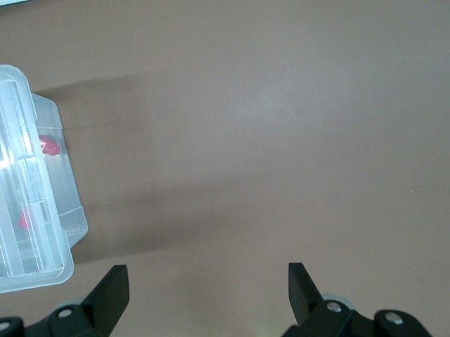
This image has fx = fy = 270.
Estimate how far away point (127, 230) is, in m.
0.664
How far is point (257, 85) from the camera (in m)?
0.611
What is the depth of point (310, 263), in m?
0.654
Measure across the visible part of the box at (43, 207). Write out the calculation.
Actual size ≈ 39.3 cm
Edges: (43, 97), (43, 285)
Size in pixels = 285 - 97 = 188 px
